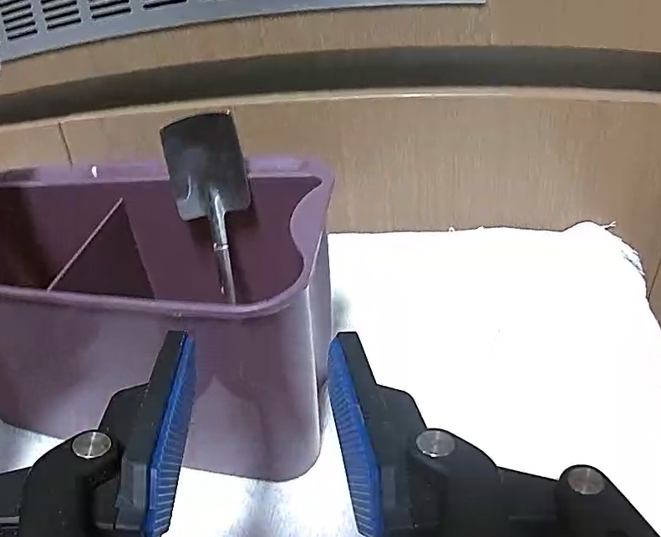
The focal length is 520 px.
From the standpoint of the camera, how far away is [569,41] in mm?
250

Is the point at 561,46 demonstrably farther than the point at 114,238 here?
Yes

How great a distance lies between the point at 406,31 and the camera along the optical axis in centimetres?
26.1

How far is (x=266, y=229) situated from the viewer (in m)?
0.21

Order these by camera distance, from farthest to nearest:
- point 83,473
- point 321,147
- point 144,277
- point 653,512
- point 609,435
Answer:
point 321,147 > point 144,277 > point 609,435 > point 653,512 > point 83,473

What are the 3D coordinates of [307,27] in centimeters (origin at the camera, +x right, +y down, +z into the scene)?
(-1.0, -13.4, 26.5)

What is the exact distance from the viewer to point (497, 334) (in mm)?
260

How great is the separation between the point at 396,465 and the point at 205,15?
0.27 meters

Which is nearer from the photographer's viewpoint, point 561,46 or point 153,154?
point 561,46

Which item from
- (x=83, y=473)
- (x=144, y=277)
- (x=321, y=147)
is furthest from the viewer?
(x=321, y=147)

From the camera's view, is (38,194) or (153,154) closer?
(38,194)

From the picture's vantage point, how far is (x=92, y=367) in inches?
6.76

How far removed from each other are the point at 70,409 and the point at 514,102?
0.932ft

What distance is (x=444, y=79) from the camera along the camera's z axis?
0.29 m

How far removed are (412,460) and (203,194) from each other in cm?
15.0

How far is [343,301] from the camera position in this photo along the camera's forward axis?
0.29m

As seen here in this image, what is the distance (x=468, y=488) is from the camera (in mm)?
73

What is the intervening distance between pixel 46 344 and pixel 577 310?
261mm

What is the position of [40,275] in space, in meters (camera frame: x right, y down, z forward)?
(-0.155, 0.007, 0.246)

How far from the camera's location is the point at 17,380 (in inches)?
7.60

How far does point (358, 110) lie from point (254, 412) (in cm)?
19.3

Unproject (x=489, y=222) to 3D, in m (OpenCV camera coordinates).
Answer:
(0.105, -0.028, 0.328)

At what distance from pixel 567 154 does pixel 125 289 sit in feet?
0.87
